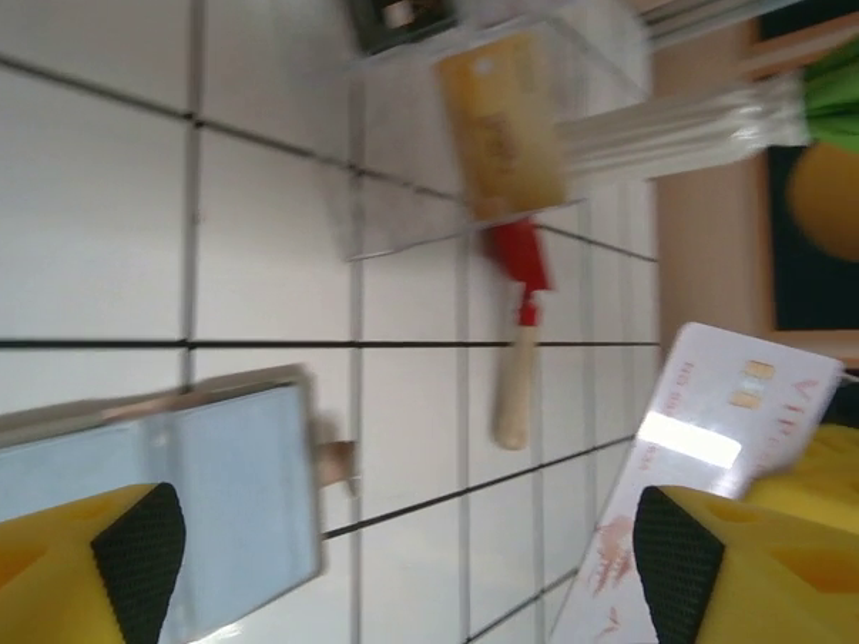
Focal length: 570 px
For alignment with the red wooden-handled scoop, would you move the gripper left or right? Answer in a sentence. For the red wooden-handled scoop, it's right.
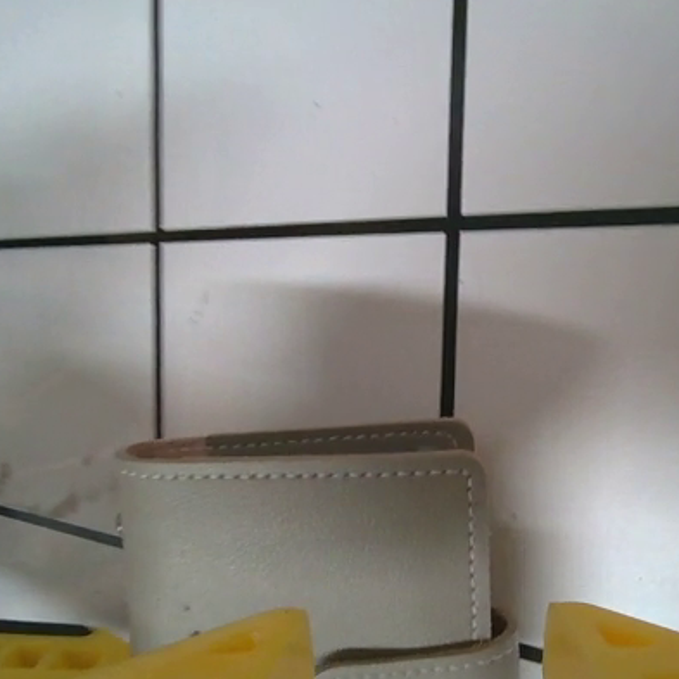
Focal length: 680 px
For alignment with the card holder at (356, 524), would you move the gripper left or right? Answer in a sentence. For the card holder, it's left.
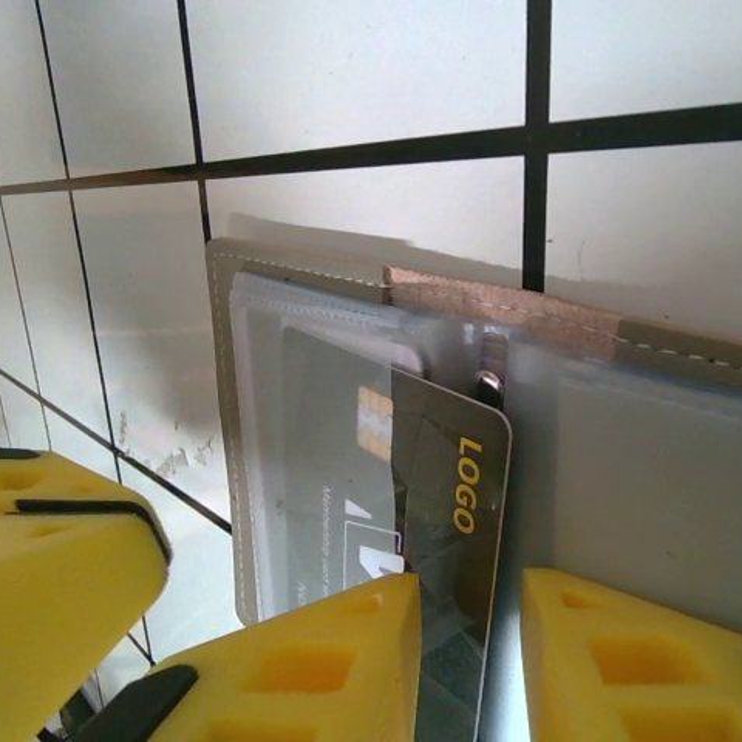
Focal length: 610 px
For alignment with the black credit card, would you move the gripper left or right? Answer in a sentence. For the black credit card, it's left.
